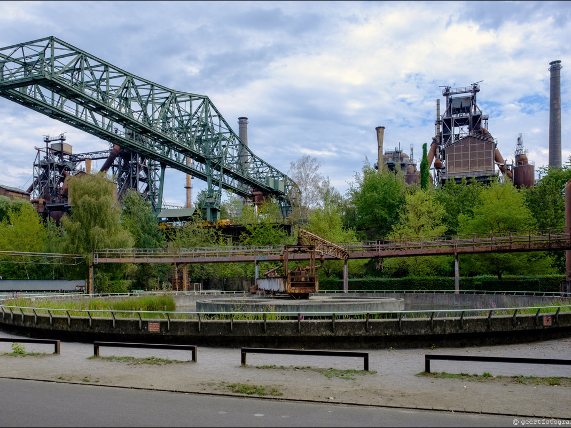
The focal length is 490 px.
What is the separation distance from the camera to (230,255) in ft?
160

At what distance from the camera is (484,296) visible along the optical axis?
31981mm

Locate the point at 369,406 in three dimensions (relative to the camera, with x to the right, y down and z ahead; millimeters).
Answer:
(1539, 3512, 8997)

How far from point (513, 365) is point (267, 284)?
61.6 feet

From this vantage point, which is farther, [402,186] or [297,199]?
[297,199]

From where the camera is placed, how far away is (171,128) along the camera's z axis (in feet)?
250

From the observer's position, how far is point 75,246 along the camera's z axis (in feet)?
150

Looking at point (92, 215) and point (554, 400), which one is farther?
point (92, 215)

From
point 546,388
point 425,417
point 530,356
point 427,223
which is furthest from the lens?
point 427,223

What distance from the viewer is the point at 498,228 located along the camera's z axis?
45850 mm

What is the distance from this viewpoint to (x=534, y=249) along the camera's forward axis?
37.9 m

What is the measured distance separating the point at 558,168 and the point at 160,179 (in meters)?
60.9

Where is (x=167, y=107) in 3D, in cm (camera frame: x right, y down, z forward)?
(-1800, -1625, 7498)

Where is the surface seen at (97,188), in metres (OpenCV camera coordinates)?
(-18.07, -2.44, 47.20)

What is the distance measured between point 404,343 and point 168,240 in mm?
59369

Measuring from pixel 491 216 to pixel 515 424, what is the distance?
4078 cm

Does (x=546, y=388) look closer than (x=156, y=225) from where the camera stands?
Yes

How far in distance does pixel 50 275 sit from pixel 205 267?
16.6 meters

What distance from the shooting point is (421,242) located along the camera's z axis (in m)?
45.3

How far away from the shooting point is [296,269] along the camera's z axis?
92.4 feet

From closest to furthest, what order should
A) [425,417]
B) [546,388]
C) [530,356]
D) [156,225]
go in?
[425,417]
[546,388]
[530,356]
[156,225]

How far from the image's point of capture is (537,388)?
403 inches

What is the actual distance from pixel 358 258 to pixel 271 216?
24.3 m
